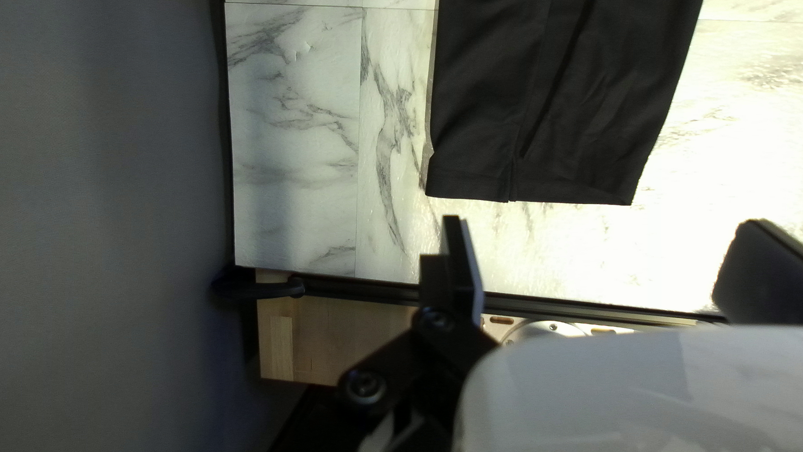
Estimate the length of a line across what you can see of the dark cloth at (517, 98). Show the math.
Real span ≈ 24.3 cm
Edges: (432, 96), (670, 102)
Apparent span = √((670 - 432)² + (102 - 96)²) = 238 px
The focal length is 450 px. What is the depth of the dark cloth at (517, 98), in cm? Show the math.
Depth = focal length × real span / apparent span = 450 × 24.3 / 238 = 45.9 cm
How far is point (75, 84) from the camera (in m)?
0.351
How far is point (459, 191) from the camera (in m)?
0.502
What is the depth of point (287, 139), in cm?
53.2
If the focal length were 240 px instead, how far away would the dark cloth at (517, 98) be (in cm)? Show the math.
Depth = focal length × real span / apparent span = 240 × 24.3 / 238 = 24.5 cm
